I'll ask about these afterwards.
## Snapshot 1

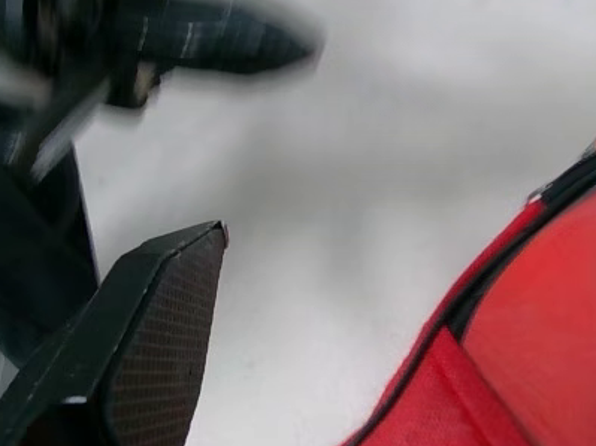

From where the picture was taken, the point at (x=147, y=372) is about 0.073 m away.
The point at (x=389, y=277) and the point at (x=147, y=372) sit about 0.151 m from each other.
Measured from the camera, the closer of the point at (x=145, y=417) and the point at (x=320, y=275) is the point at (x=145, y=417).
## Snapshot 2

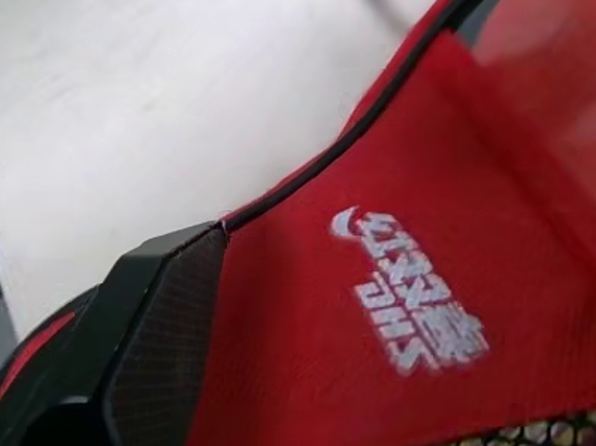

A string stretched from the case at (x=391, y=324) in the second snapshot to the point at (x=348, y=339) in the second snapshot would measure 0.007 m.
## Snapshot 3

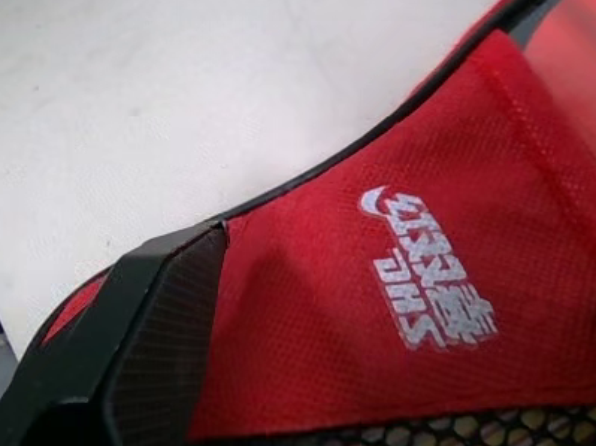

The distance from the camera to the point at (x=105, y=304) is 0.072 m.
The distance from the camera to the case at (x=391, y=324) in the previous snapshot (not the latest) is 0.096 m.
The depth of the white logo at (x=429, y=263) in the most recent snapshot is 0.103 m.
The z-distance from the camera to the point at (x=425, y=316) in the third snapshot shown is 0.100 m.
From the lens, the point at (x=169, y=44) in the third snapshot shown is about 0.167 m away.
